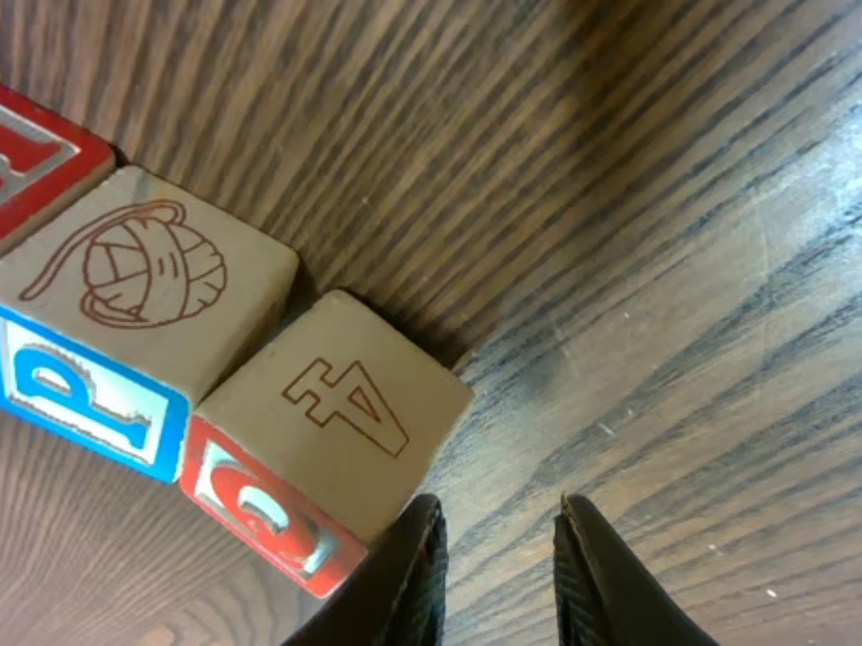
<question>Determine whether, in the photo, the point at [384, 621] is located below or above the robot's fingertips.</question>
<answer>Below.</answer>
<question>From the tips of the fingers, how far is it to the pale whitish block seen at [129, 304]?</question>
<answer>6.1 centimeters.</answer>
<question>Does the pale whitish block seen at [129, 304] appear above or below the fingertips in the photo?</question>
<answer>Above.</answer>
